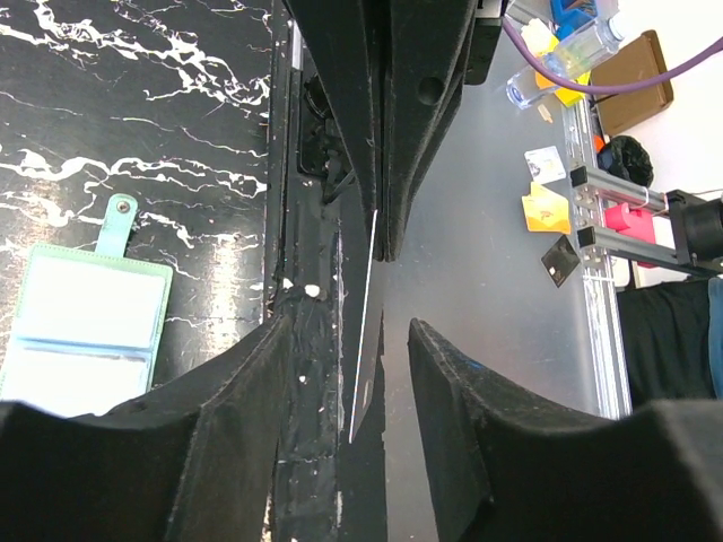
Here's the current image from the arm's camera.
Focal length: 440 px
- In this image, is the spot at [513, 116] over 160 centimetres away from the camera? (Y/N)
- N
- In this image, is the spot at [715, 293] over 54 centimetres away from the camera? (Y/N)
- Y
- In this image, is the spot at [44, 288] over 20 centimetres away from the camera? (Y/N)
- Y
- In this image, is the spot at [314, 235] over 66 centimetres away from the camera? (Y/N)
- N
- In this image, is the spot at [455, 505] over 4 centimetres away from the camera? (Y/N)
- Y
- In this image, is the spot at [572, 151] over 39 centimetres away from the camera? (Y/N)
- Y
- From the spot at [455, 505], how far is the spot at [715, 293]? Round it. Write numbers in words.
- one hundred four centimetres
